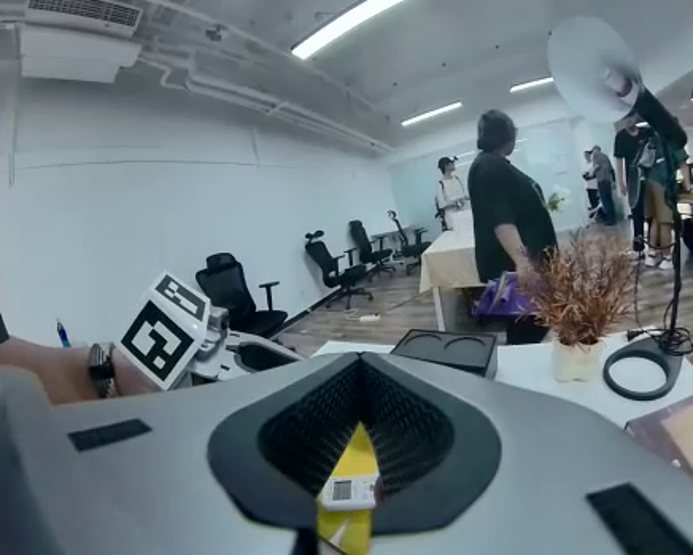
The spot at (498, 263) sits 3.4 feet from the camera.
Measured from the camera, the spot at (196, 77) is 5.1 feet away.
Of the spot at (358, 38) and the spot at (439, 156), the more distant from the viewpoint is the spot at (439, 156).
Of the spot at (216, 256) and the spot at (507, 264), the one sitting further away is the spot at (216, 256).
